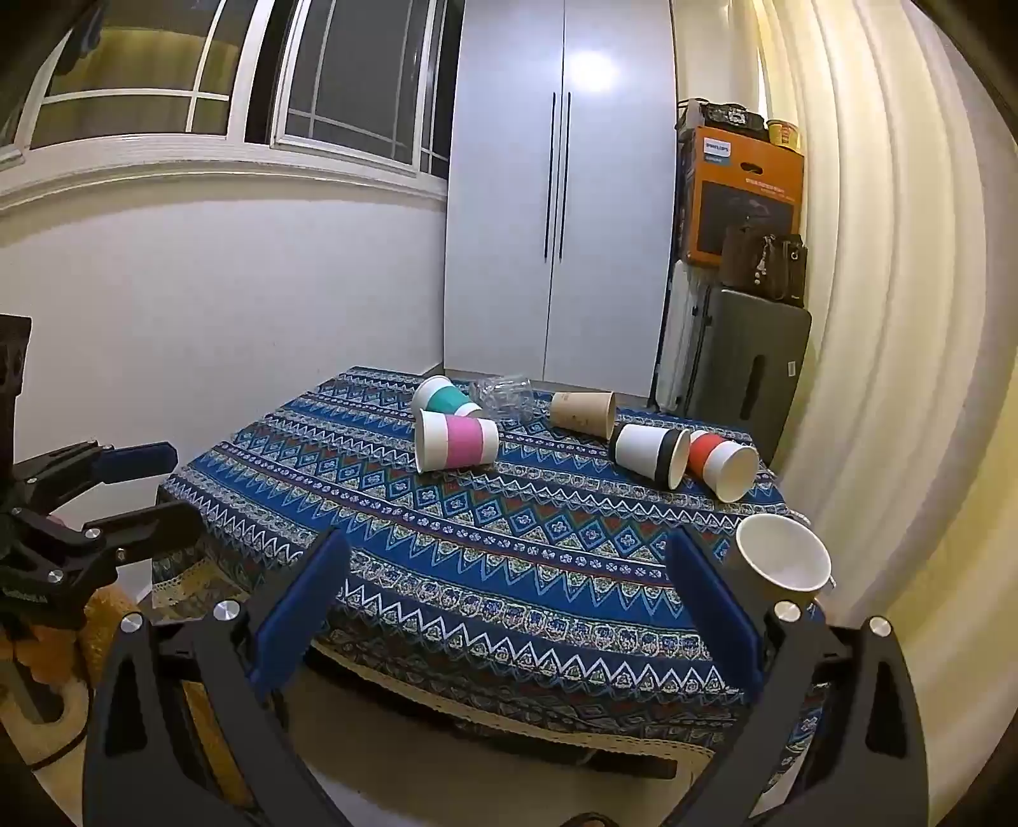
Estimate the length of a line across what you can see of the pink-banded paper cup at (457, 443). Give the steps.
Physical span: about 6.0 cm
Edges: (457, 416), (457, 467)
Span in the image = 467 - 416 = 51 px
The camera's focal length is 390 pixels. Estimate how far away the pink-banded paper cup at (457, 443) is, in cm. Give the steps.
Distance = focal length * physical span / span in the image = 390 * 6.0 / 51 = 45.9 cm
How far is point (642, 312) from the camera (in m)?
1.570
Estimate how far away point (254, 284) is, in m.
0.777
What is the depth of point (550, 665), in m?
0.244
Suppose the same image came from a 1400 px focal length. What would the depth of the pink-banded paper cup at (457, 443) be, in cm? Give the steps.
Distance = focal length * physical span / span in the image = 1400 * 6.0 / 51 = 164.7 cm
